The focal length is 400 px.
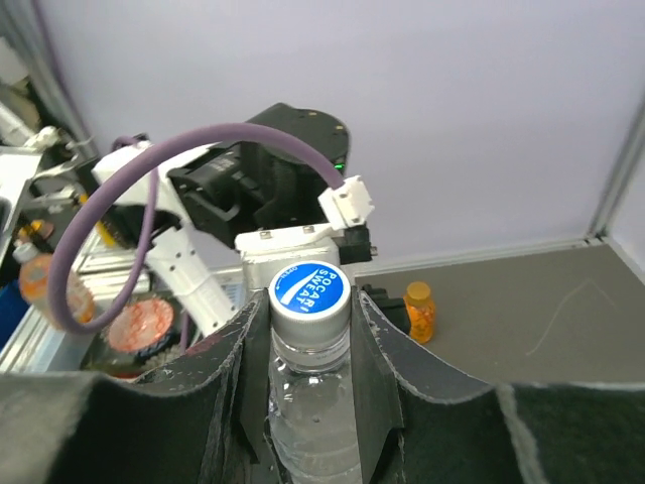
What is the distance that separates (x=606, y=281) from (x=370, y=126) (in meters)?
0.552

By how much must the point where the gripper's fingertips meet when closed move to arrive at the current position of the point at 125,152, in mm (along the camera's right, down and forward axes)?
(-215, -123, 287)

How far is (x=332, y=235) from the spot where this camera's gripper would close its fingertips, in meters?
0.039

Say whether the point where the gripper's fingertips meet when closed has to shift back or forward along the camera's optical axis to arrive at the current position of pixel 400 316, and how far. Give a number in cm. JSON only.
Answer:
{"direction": "forward", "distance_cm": 6.6}

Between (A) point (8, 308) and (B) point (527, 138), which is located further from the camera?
(A) point (8, 308)

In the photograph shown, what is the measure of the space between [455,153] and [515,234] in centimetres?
28.1

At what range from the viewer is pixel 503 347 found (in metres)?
0.688

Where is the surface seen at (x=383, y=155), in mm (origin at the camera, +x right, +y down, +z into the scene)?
(117, -172, 757)

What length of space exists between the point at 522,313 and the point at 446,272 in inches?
6.44

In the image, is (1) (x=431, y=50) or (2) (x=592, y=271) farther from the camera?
(2) (x=592, y=271)

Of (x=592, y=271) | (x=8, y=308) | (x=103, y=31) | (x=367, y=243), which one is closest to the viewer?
(x=367, y=243)

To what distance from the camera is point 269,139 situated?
0.157m

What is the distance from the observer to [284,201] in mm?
241

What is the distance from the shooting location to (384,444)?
31mm

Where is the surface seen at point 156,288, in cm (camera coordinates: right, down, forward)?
(-37.2, 9.8, 88.5)

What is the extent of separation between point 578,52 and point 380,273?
52.5 centimetres

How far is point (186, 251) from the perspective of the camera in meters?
0.538

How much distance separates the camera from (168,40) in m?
0.606

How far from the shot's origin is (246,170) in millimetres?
263

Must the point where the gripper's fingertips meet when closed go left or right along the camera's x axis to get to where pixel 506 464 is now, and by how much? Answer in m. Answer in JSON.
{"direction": "right", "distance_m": 0.018}

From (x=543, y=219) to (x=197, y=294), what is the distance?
757 millimetres

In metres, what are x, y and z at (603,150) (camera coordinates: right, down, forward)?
(0.552, -0.186, 0.768)

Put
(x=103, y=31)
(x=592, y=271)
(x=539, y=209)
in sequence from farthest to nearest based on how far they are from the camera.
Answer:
(x=539, y=209), (x=592, y=271), (x=103, y=31)

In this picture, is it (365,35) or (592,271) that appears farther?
(592,271)

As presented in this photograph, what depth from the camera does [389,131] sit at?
724 millimetres

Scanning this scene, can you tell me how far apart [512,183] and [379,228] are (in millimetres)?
289

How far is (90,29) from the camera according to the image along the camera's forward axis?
0.591 m
